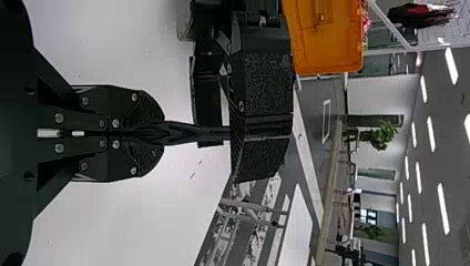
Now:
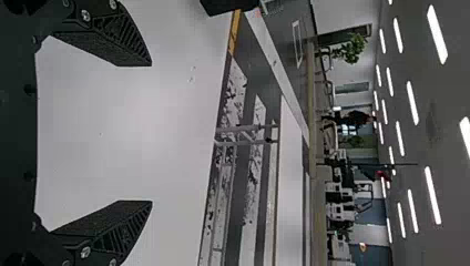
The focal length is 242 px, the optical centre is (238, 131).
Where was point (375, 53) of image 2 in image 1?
[405, 143]
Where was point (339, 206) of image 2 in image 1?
out of view
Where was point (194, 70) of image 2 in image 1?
[199, 165]
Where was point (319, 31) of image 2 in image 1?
[350, 111]
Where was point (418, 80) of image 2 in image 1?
[452, 187]
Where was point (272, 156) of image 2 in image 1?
[277, 233]
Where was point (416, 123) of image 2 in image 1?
[446, 232]
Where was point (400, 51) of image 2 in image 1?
[432, 150]
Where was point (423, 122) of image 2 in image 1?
[456, 234]
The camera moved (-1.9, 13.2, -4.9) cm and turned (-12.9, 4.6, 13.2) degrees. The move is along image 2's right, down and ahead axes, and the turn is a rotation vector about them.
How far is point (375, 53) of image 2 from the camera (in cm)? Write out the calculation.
Same point in image 1: (405, 143)
Lens distortion: small
Corrected for the turn = (405, 143) rotated by (12.9, -4.6, -13.2) degrees = (375, 53)
Disparity in x = 375 − 375 = 0 px, too small to triangulate
Depth by eye ≈ 1043.4 cm
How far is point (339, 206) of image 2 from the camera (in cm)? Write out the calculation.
Same point in image 1: out of view, so can't triangulate
Depth by eye ≈ 850.7 cm
